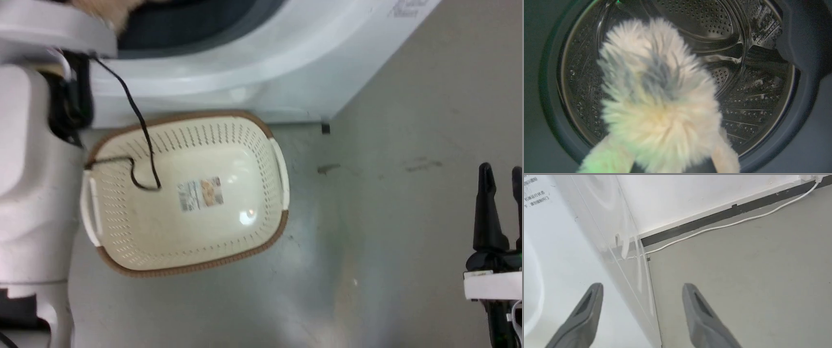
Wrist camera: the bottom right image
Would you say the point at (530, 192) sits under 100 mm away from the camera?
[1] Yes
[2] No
[2] No
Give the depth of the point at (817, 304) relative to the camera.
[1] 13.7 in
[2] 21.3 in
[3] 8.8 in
[2] 21.3 in
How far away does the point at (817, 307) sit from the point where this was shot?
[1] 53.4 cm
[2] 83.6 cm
[1] 53.4 cm
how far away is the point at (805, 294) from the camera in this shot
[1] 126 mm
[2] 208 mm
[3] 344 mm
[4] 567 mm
[4] 567 mm
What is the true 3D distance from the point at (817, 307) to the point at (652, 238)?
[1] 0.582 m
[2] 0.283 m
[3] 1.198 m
[1] 0.582 m
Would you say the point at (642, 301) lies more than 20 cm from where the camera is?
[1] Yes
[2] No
[1] Yes
